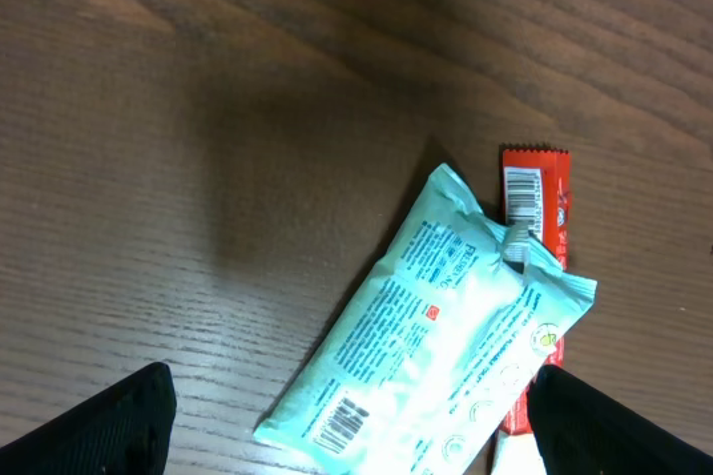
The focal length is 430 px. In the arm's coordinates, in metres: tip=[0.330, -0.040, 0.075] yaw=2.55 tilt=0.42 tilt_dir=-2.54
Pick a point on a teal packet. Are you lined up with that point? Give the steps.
Teal packet: pixel (439, 343)
Where the gripper would land: (313, 302)
Offset right in the picture: about 0.045 m
Offset up in the picture: about -0.011 m
Picture right, in the arm's axes = (cos(yaw), sin(yaw)) = (cos(2.55), sin(2.55)) = (-0.830, 0.558)
Picture up, in the arm's axes = (-sin(yaw), cos(yaw)) = (-0.558, -0.830)
Move = offset right * picture right + offset up * picture up = 0.045 * (-0.830, 0.558) + (-0.011) * (-0.558, -0.830) = (-0.031, 0.034) m
Goal = tip + move = (0.330, -0.040) + (-0.031, 0.034) = (0.299, -0.006) m
Distance to move = sqrt((-0.031)^2 + 0.034^2) = 0.046 m
Lined up (within 0.02 m)? 0.046 >= 0.02, so no
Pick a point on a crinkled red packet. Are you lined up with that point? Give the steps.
Crinkled red packet: pixel (536, 168)
Where the gripper would land: (313, 302)
Offset right in the picture: about 0.094 m
Offset up in the picture: about 0.058 m
Picture right, in the arm's axes = (cos(yaw), sin(yaw)) = (cos(2.55), sin(2.55)) = (-0.830, 0.558)
Picture up, in the arm's axes = (-sin(yaw), cos(yaw)) = (-0.558, -0.830)
Move = offset right * picture right + offset up * picture up = 0.094 * (-0.830, 0.558) + 0.058 * (-0.558, -0.830) = (-0.110, 0.004) m
Goal = tip + move = (0.330, -0.040) + (-0.110, 0.004) = (0.220, -0.036) m
Distance to move = sqrt((-0.110)^2 + 0.004^2) = 0.110 m
Lined up (within 0.02 m)? 0.110 >= 0.02, so no
